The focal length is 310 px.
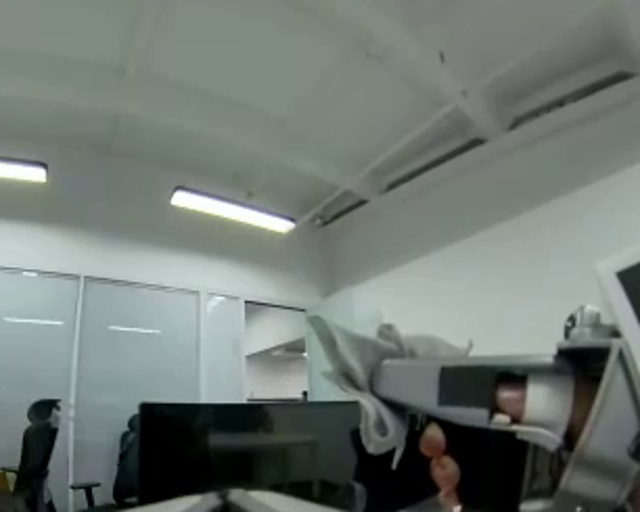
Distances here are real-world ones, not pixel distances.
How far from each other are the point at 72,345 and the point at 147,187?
1.863 meters

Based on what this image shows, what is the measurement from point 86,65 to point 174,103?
76.0 cm

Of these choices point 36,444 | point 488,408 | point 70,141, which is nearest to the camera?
point 488,408

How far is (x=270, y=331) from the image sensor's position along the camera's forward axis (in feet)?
11.276

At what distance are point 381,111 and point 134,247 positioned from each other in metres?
2.621

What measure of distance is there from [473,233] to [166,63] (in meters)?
2.881

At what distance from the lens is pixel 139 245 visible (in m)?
2.755

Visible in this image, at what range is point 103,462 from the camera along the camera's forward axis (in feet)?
5.622

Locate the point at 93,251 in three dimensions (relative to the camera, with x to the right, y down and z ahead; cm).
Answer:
(-202.2, -14.0, 241.9)

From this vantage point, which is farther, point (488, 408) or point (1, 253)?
point (1, 253)

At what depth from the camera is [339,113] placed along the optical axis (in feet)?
9.787

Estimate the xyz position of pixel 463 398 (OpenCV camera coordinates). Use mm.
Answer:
(71, 62, 142)

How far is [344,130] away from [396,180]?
97.1 cm

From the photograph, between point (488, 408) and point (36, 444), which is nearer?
point (488, 408)

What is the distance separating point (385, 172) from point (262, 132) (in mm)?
1558

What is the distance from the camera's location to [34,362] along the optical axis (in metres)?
1.689

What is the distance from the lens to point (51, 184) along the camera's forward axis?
237.7cm

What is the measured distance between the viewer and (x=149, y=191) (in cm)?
306.8

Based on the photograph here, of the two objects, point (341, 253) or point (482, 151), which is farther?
point (341, 253)

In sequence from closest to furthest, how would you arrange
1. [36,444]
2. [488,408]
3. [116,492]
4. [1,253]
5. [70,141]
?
[488,408] → [36,444] → [116,492] → [1,253] → [70,141]

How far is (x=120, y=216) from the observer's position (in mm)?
2742

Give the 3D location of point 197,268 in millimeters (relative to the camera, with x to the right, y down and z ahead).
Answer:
(-1231, 95, 3093)

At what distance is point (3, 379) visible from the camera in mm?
1461
